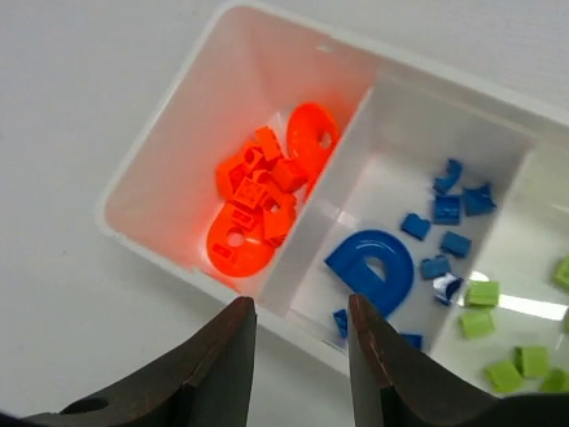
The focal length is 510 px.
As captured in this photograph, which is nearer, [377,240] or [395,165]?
[377,240]

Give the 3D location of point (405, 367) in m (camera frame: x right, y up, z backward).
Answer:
(0.021, -0.027, -0.088)

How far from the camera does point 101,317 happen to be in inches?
13.52

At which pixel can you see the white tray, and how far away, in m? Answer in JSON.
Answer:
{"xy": [161, 158], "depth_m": 0.280}

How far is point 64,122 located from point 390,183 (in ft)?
0.817

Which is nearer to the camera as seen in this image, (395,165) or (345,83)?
(345,83)

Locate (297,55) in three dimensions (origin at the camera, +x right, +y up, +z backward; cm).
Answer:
(0.8, 8.7, -28.8)

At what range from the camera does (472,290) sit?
0.890 feet

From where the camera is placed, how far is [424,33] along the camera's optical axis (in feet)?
1.139

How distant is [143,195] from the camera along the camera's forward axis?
279 mm

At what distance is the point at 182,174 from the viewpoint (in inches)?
11.79

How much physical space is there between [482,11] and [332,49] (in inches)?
5.67

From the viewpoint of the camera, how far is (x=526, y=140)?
23.6 centimetres

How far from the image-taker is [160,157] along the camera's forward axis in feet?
0.913

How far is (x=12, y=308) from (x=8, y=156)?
0.382 feet

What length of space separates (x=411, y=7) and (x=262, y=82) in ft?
0.398

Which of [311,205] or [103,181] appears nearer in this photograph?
[311,205]

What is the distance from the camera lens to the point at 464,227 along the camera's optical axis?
0.296m
